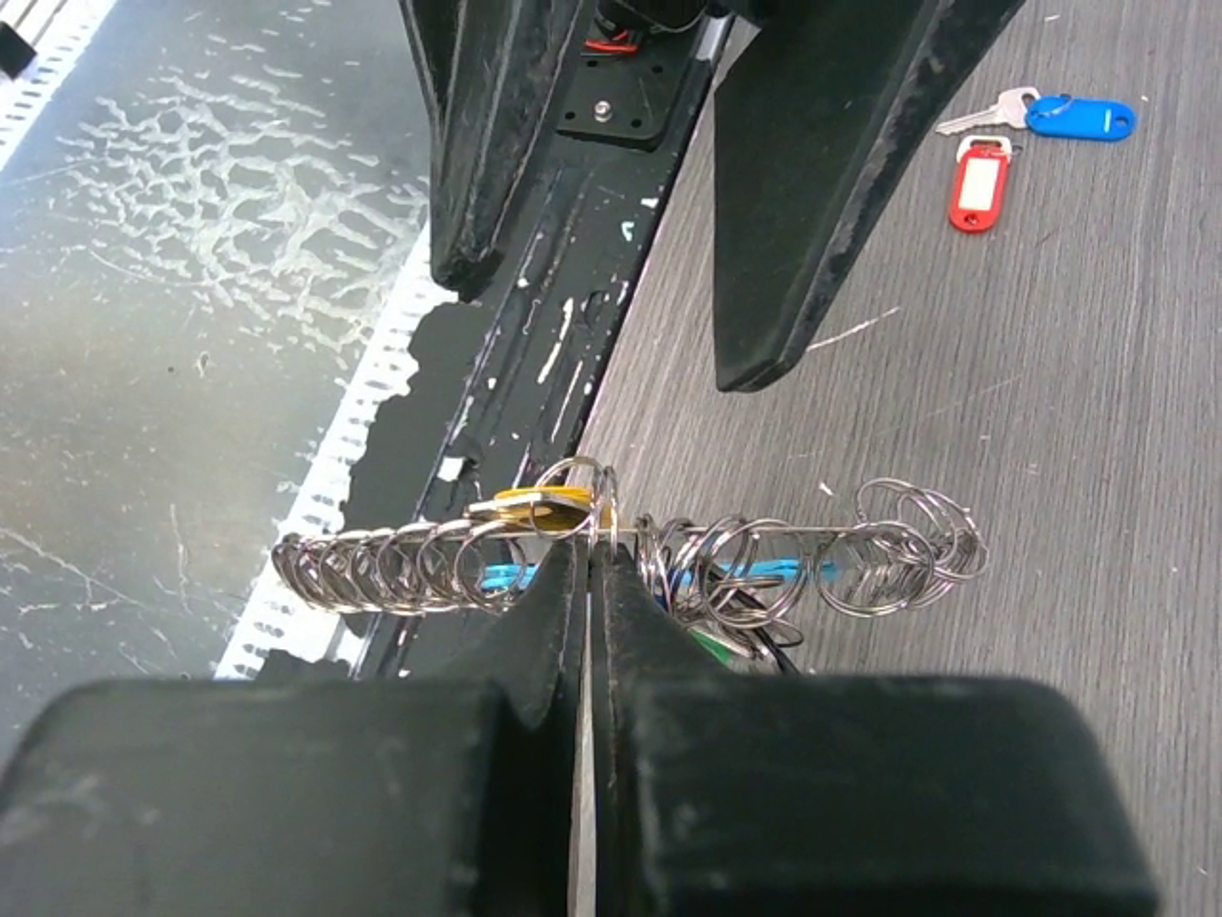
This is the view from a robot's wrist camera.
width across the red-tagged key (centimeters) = 2.2
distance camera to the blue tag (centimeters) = 37.2
